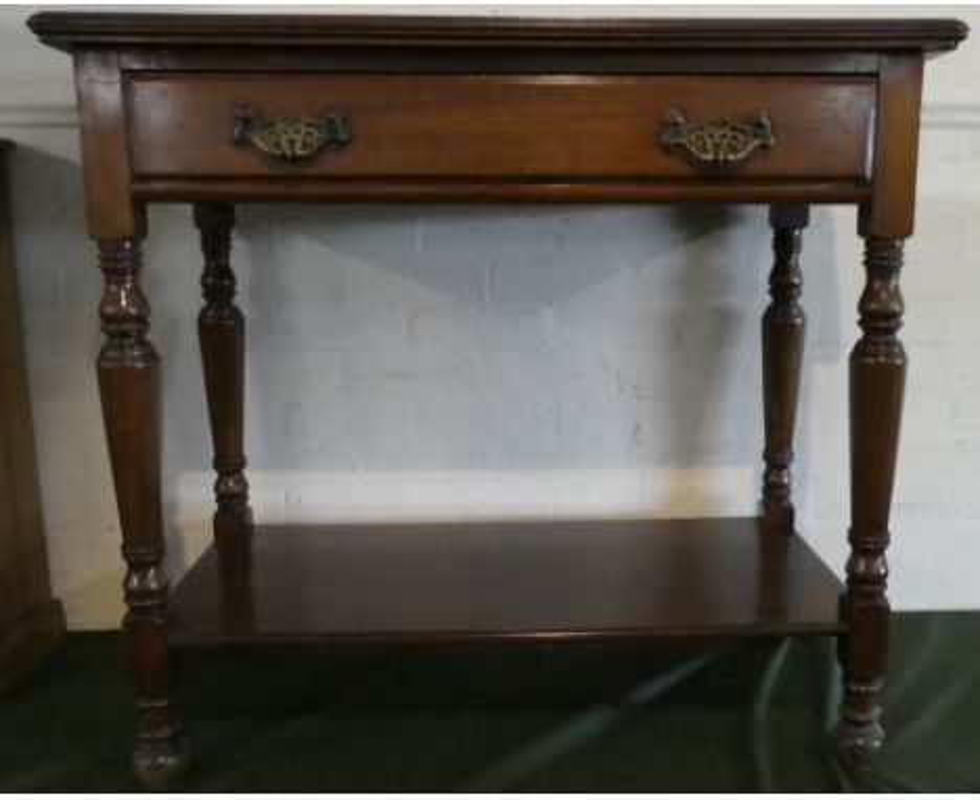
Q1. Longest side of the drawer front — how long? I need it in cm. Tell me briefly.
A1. The estimate for the length of the drawer front is 83 cm.

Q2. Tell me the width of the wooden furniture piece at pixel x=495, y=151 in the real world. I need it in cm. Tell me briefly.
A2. The wooden furniture piece at pixel x=495, y=151 is approximately 90 cm in width.

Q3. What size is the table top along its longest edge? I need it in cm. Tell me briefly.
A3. In the real world, the longest dimension of the table top is about 102 cm.

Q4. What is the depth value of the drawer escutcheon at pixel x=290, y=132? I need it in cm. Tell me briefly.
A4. The drawer escutcheon at pixel x=290, y=132 sits 163 cm from the camera.

